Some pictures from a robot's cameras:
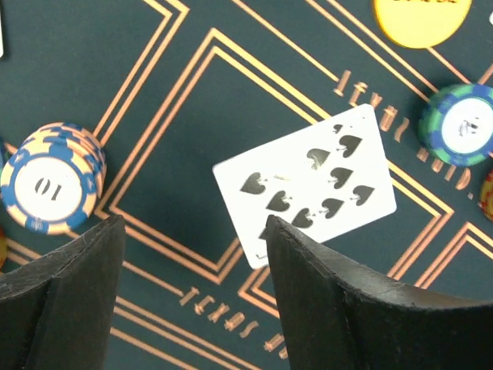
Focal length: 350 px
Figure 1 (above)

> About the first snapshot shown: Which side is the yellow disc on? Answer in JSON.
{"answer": "right"}
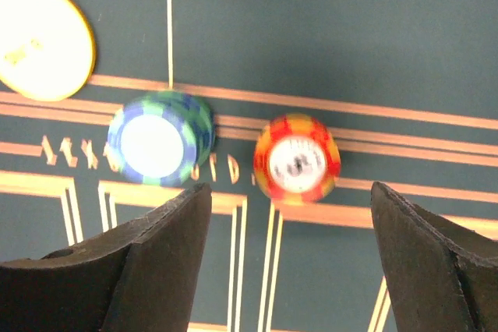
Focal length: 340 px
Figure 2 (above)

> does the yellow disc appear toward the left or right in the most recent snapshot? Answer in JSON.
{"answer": "left"}
